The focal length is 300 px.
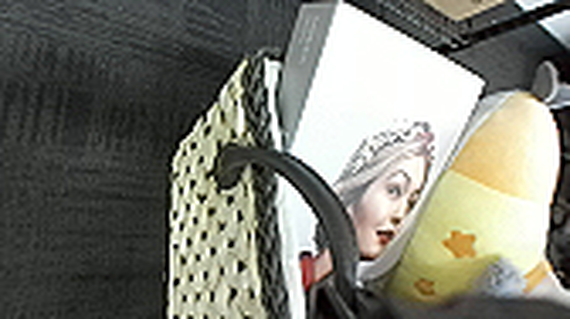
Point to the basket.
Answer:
(212, 239)

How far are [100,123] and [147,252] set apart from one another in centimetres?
22.3

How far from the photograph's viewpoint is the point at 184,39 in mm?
568

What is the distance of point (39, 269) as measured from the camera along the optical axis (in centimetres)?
43.3

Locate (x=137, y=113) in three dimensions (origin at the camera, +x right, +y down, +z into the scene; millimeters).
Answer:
(-241, -91, 509)

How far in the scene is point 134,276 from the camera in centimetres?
49.9

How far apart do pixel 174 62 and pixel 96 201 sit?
0.275 meters

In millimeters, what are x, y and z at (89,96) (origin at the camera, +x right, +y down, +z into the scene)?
(-297, -111, 470)

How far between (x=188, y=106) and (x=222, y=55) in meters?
0.134

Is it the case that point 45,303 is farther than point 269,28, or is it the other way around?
point 269,28

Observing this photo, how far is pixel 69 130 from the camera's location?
45.2 cm

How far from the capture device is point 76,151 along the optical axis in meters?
0.456

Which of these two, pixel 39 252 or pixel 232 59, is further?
pixel 232 59

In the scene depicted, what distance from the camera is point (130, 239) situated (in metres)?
0.498

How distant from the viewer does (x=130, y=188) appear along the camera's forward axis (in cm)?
50.0

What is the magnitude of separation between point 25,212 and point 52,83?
7.49 inches

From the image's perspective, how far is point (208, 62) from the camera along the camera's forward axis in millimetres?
592
